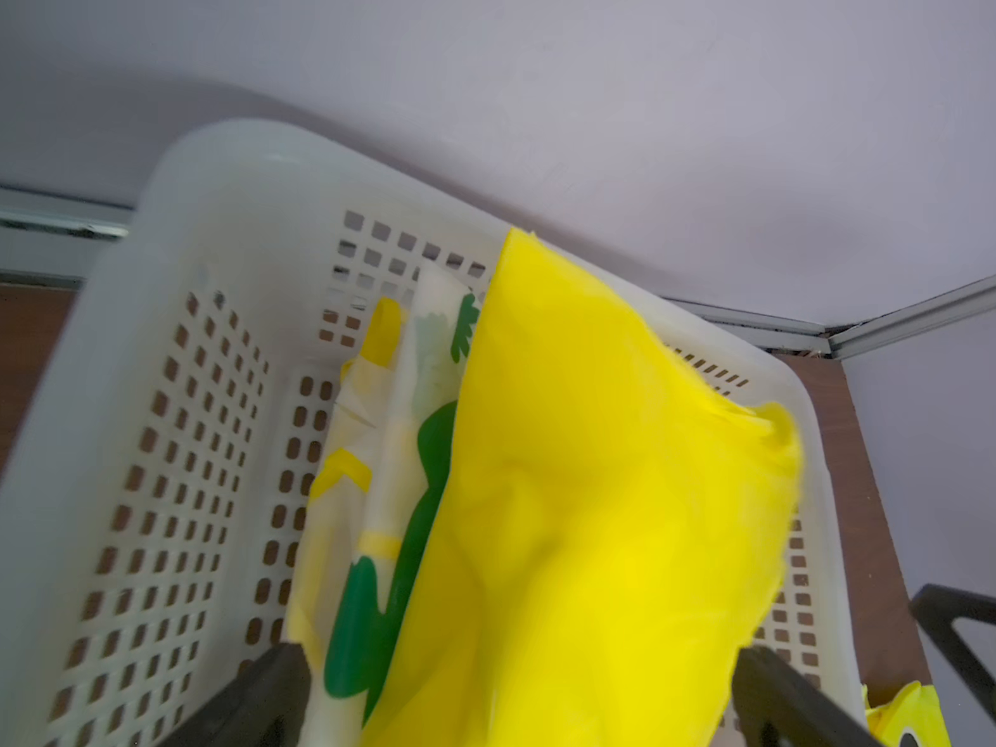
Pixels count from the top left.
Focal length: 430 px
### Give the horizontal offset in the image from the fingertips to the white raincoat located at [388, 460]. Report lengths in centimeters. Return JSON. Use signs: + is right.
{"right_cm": -4.2}

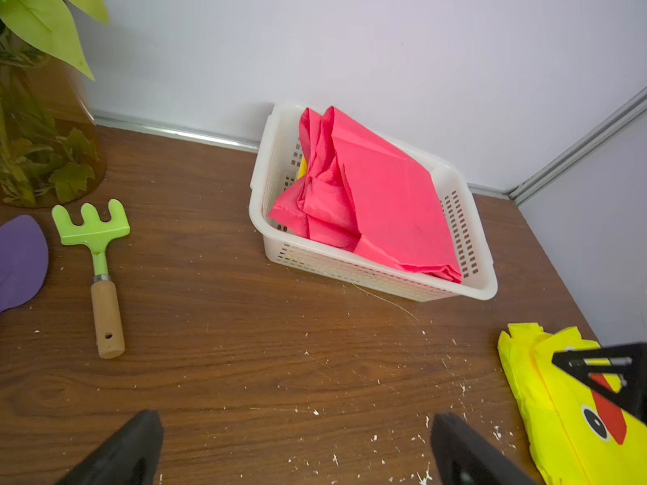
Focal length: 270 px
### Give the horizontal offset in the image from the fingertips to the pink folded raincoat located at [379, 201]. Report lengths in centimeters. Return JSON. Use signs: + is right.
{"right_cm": 10.7}

